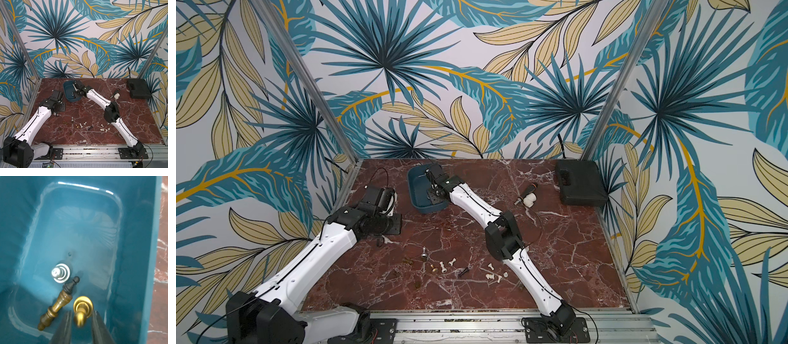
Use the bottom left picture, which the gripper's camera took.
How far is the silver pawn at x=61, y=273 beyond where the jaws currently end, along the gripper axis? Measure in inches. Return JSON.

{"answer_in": 1.9}

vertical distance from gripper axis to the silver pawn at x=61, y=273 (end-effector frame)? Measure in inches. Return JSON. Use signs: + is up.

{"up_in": 0.5}

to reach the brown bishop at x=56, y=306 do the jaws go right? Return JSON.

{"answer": false}

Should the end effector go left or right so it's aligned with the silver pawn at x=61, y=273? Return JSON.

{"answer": "left"}

